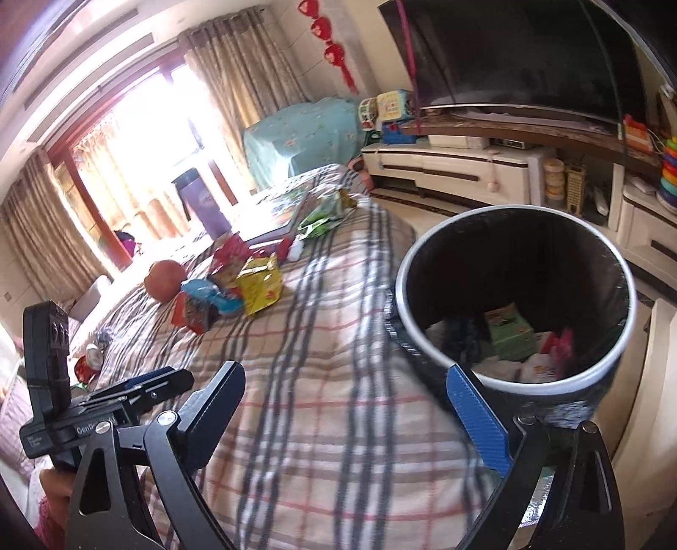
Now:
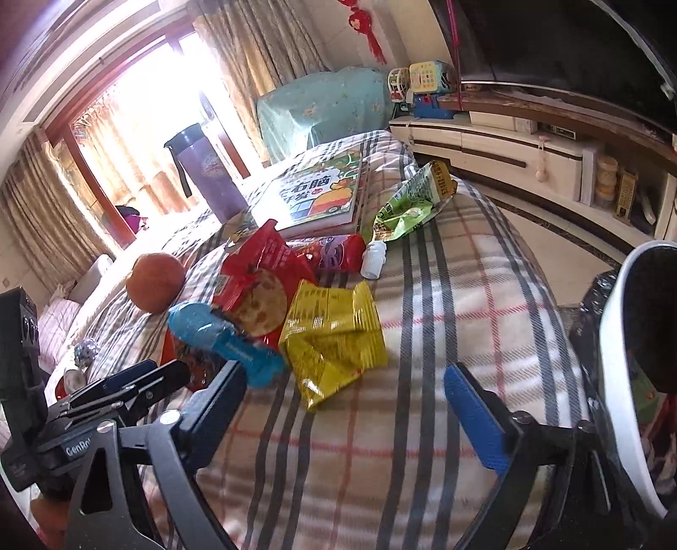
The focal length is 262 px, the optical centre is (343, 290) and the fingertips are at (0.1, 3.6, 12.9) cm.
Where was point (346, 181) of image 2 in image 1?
[292, 207]
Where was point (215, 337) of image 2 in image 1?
[208, 292]
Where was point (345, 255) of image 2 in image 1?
[278, 249]
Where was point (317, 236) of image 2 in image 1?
[269, 242]
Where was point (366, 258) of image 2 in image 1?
[290, 250]
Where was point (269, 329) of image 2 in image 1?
[236, 285]
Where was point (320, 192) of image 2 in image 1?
[276, 215]
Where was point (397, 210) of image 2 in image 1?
[313, 222]
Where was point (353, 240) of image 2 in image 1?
[284, 241]
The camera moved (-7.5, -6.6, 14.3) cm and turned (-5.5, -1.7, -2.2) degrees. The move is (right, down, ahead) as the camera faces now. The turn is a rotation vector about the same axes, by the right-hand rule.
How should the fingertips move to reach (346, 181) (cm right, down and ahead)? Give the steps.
Same point in image 1: (292, 207)
Lens distortion: too large to triangulate
Depth ≈ 28.7 cm
Right of the camera ≈ 0.3 cm
Down from the camera ≈ -12.8 cm
From the fingertips = (right, down, depth) − fingertips = (0.3, -12.8, 28.7) − (0.1, 3.6, 12.9) = (0.2, -16.4, 15.8) cm
Is that point where the fingertips would close? no
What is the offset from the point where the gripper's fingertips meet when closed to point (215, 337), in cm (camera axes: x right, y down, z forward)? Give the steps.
Same point in image 1: (208, 292)
Lens distortion: too large to triangulate
Depth ≈ 16.6 cm
Right of the camera ≈ -9.1 cm
Down from the camera ≈ 3.3 cm
From the fingertips = (right, down, depth) − fingertips = (-9.1, 3.3, 16.6) − (0.1, 3.6, 12.9) = (-9.2, -0.3, 3.7) cm
Is that point where the fingertips would close? no
